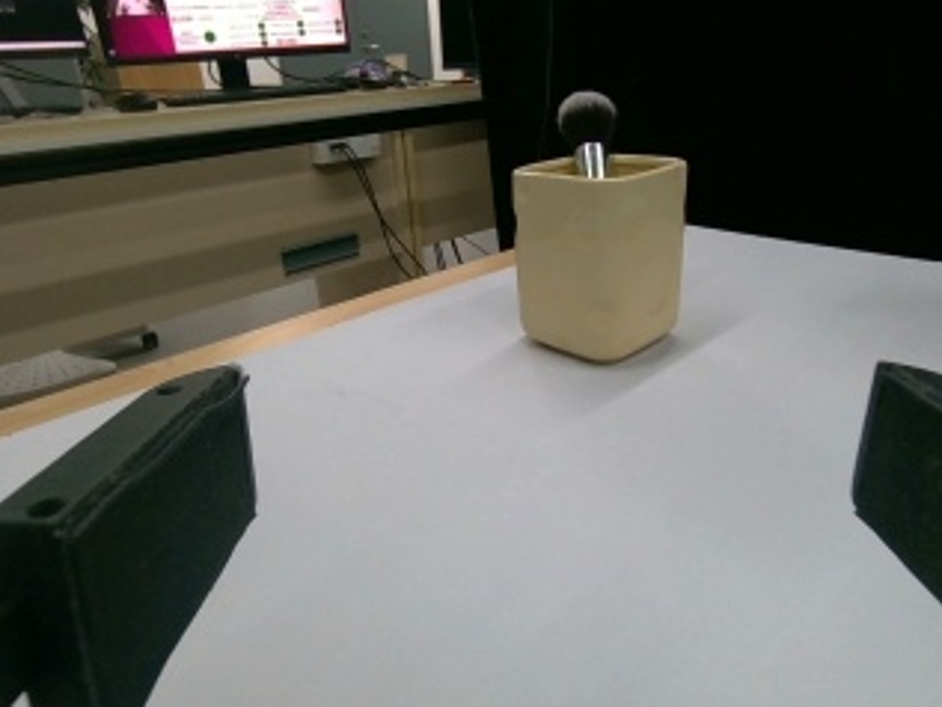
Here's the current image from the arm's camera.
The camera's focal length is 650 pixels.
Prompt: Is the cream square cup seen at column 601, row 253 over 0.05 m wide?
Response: yes

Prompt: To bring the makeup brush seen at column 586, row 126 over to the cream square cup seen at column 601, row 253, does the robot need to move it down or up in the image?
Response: down

